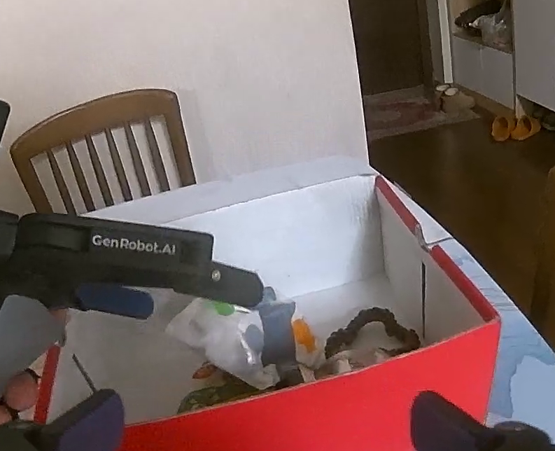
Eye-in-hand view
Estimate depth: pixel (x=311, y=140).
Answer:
Approx. 1.540 m.
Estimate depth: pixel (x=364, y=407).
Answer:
Approx. 0.280 m.
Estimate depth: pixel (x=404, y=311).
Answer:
Approx. 0.452 m.
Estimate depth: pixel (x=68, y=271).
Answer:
Approx. 0.208 m.
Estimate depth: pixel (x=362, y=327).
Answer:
Approx. 0.441 m.
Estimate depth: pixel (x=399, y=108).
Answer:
Approx. 2.991 m.
